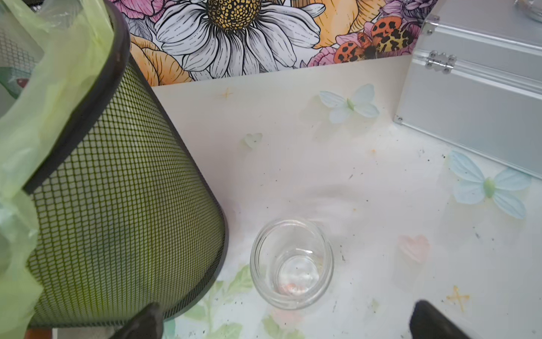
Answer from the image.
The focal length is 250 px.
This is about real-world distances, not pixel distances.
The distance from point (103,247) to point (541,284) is 45 centimetres.
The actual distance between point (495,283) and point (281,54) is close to 49 centimetres.
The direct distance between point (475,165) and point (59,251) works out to 48 centimetres.
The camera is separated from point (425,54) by 31 centimetres.
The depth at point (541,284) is 27 centimetres.
